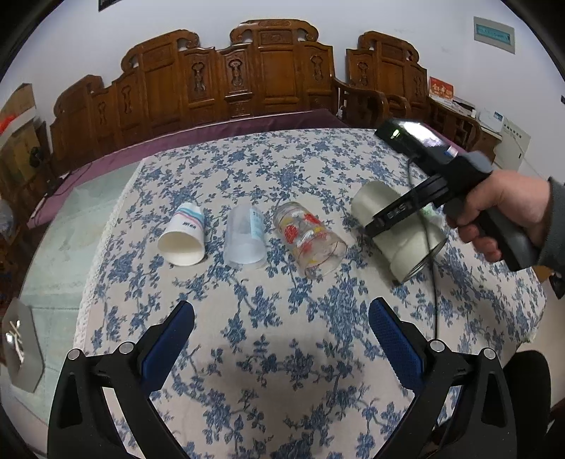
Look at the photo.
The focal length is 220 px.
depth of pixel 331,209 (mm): 382
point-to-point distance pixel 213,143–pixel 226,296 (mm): 511
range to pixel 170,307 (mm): 260
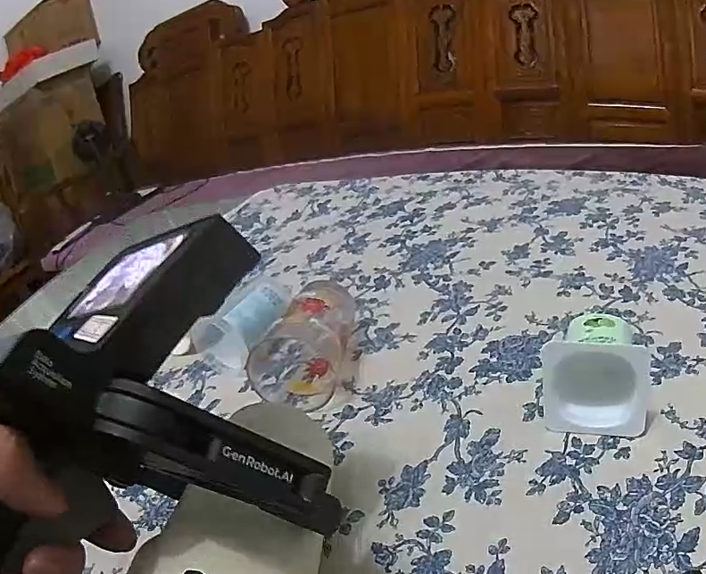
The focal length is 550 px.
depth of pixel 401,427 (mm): 352
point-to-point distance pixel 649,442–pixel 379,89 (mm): 1420
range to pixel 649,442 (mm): 281
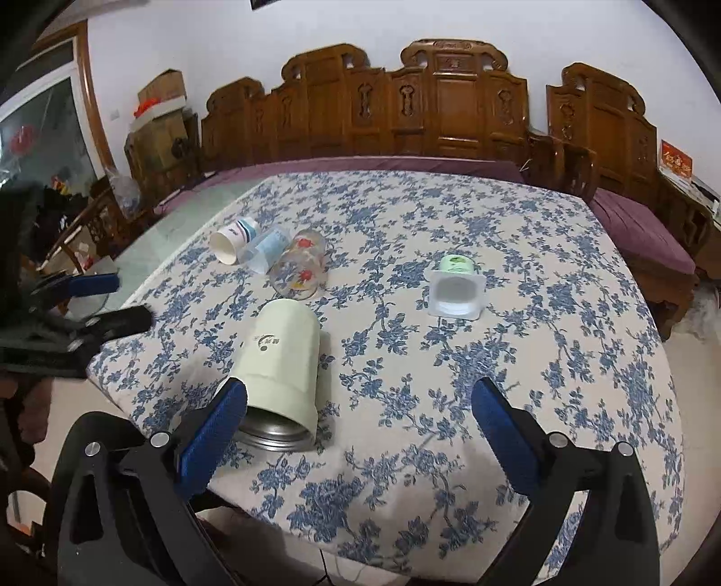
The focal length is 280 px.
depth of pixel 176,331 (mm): 357
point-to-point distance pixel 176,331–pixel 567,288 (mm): 591
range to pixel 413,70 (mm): 976
